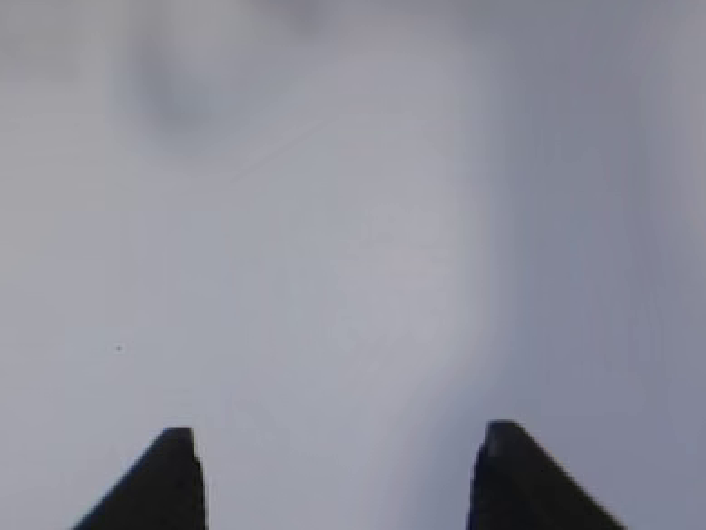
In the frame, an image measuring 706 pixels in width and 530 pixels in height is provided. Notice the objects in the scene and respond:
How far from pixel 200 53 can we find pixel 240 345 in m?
0.089

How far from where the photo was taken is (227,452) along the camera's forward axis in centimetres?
28.9

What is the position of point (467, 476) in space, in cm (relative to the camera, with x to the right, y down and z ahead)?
(3.6, 6.7, 28.4)

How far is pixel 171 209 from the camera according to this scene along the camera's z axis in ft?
0.862

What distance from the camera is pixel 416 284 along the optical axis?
0.264 meters

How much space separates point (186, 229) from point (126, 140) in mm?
31

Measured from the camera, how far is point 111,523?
90 mm

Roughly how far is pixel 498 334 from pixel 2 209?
15.3 cm

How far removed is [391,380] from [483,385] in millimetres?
28

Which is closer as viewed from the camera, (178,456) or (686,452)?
(178,456)

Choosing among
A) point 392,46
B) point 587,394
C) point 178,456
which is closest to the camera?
point 178,456

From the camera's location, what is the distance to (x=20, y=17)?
0.814ft

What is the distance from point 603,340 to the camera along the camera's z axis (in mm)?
264

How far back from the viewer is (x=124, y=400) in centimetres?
28.5

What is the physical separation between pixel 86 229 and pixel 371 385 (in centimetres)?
9.9

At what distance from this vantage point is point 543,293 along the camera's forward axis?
26.1 centimetres

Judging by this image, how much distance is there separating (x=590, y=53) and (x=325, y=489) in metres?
0.157

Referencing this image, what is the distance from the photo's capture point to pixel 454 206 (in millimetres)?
255

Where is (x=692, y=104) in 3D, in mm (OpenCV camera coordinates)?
(91, -43, 240)

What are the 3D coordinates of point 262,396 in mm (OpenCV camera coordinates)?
(-29, 42, 281)

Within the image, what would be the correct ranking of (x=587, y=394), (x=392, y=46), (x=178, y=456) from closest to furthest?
1. (x=178, y=456)
2. (x=392, y=46)
3. (x=587, y=394)

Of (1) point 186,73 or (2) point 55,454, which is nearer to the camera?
(1) point 186,73
